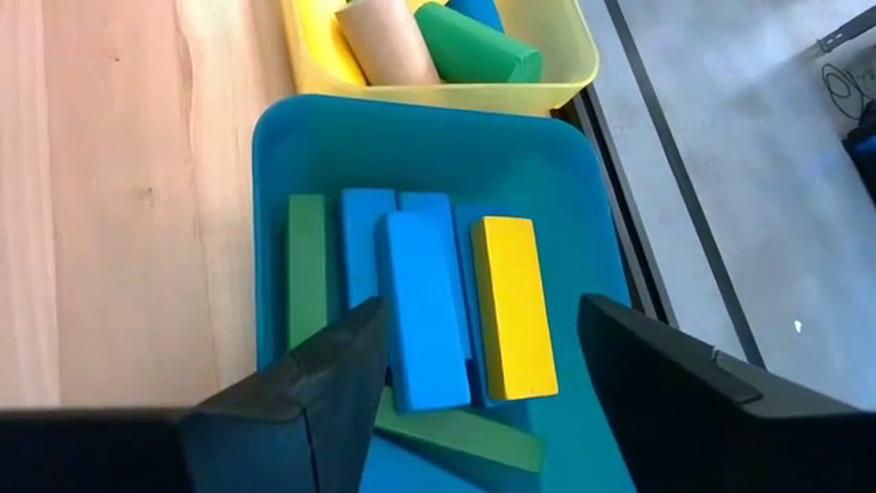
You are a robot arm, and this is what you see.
### the teal tray at (x=286, y=151) vs the yellow tray at (x=575, y=69), which is further away
[a] the yellow tray
[b] the teal tray
[a] the yellow tray

### Sanity check: how long is the yellow bar at (x=511, y=304) really?
[a] 0.038 m
[b] 0.075 m
[b] 0.075 m

### Depth to the green cylinder at (x=477, y=44), please.
[a] 0.192 m
[b] 0.101 m
[c] 0.367 m
[a] 0.192 m

### Ignore everything else; how wide is the yellow bar at (x=511, y=304)?
0.028 m

### How much distance separates the camera from the blue bar at (x=420, y=308)?
[a] 0.481 m
[b] 0.804 m
[c] 0.287 m
[d] 0.172 m
[d] 0.172 m

